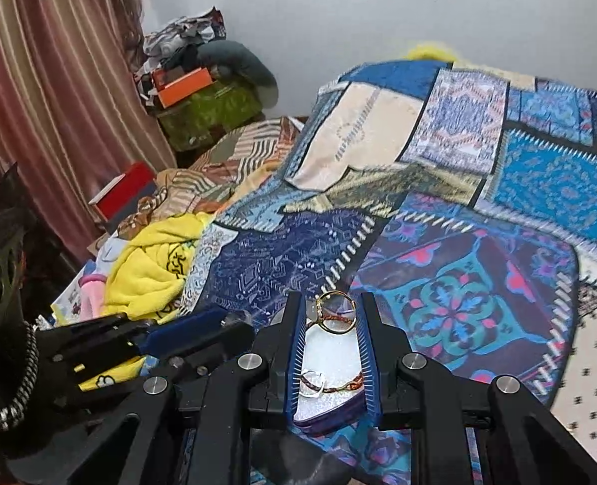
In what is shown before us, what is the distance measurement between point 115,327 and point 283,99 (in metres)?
1.720

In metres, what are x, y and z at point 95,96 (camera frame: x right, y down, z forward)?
(-1.195, -0.805, 1.347)

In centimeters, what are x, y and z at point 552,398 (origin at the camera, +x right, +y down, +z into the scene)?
(17.4, 11.5, 14.1)

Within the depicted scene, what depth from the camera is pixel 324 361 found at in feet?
0.673

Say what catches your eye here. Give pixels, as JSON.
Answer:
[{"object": "gold ring", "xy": [334, 312]}]

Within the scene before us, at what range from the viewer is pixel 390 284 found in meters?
0.249

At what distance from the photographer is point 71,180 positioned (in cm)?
133.7

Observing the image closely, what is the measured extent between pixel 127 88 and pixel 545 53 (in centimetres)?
212.5

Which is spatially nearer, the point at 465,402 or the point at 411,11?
the point at 465,402

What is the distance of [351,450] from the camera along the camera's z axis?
17.0cm

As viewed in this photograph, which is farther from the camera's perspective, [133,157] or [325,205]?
[133,157]

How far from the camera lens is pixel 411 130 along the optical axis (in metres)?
0.524

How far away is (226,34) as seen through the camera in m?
1.460

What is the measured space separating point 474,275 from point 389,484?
0.171 meters

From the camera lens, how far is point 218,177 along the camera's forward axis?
3.118ft

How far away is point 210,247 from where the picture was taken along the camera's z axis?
42.6cm

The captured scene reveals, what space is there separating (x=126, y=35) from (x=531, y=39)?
2234 millimetres
